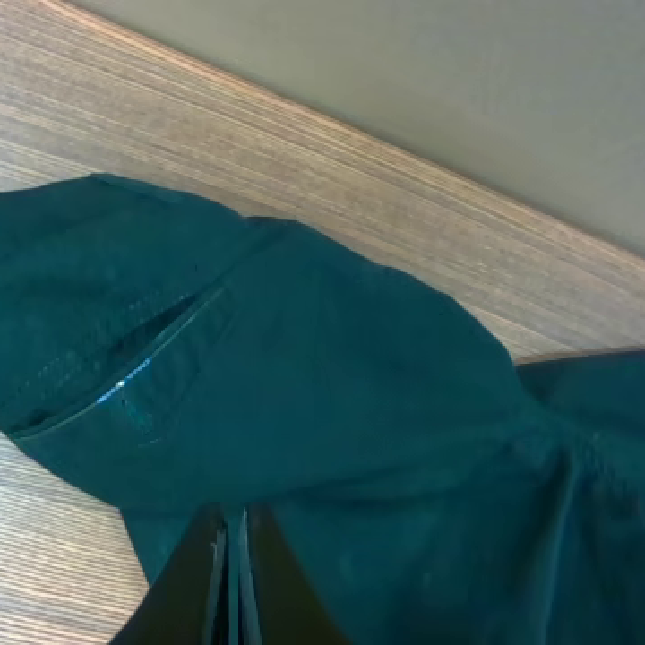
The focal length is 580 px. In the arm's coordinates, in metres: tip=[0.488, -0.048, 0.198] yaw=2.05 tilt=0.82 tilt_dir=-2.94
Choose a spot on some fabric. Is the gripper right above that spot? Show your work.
Fabric: pixel (543, 502)
Spot straight below the gripper: (114, 522)
Offset right in the image ≈ 0.215 m
Offset up in the image ≈ 0.012 m
Image right, in the arm's axes = (cos(yaw), sin(yaw)) = (cos(2.05), sin(2.05)) = (-0.461, 0.887)
Image up, in the arm's axes = (-sin(yaw), cos(yaw)) = (-0.887, -0.461)
Move = offset right · image right + offset up · image up = 0.215 · (-0.461, 0.887) + 0.012 · (-0.887, -0.461) = (-0.110, 0.185) m
Target = tip + move = (0.488, -0.048) + (-0.110, 0.185) = (0.378, 0.137) m
Length of the move = √((-0.110)² + 0.185²) = 0.215 m
Lined up (within 0.02 m)? 0.215 ≥ 0.02, so no
